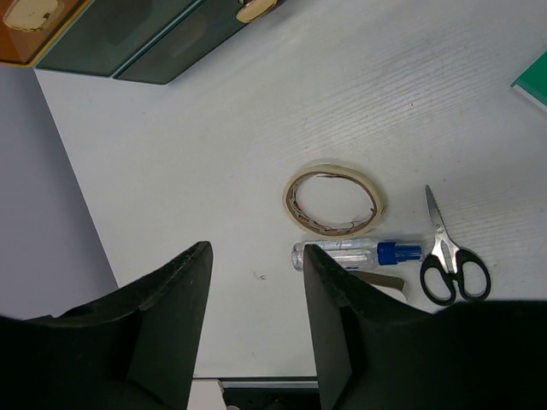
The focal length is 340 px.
Query: Which edge of the image, right or left, is the green folder at [531, 84] closer to than the gripper is?
Result: right
Query: After a vertical cut through the gripper's center, which piece, right or left, should I keep to get rid of the scissors at [450, 268]?
Result: left
